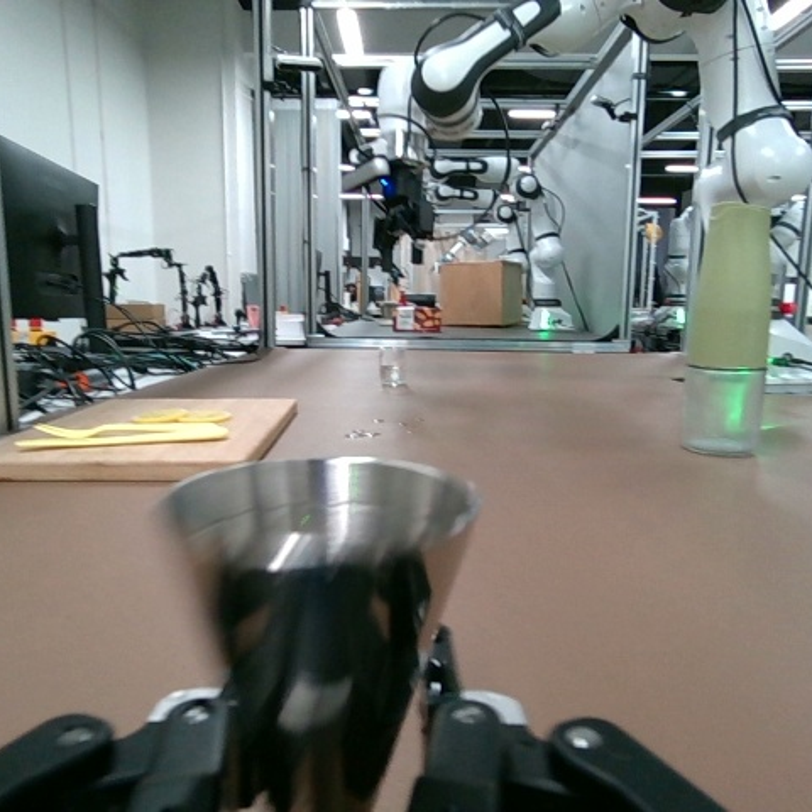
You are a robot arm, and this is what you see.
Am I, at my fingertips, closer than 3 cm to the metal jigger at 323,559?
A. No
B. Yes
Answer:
A. No
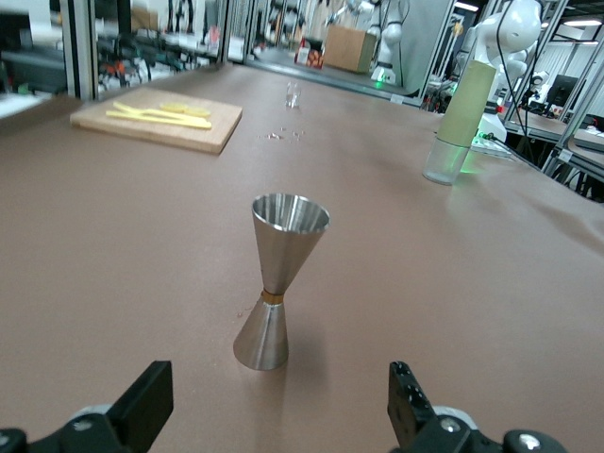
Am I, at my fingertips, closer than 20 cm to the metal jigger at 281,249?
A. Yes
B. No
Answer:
A. Yes
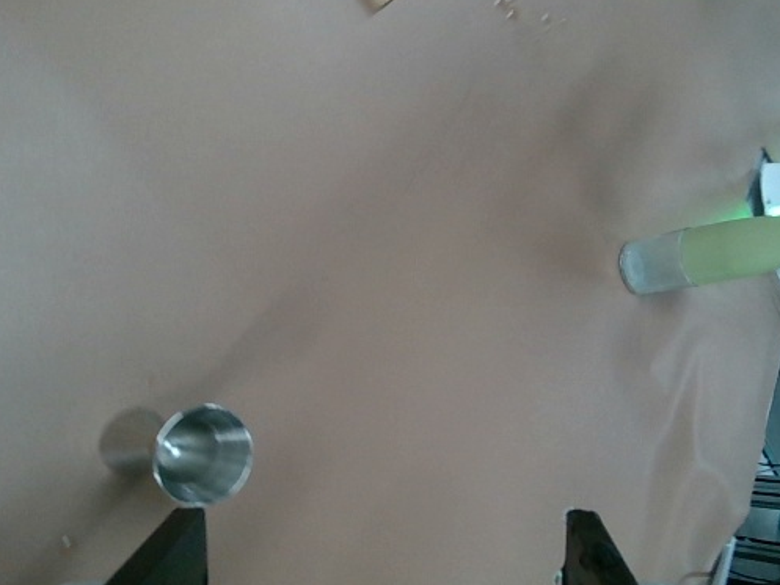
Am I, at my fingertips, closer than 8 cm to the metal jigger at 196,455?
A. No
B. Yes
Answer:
A. No
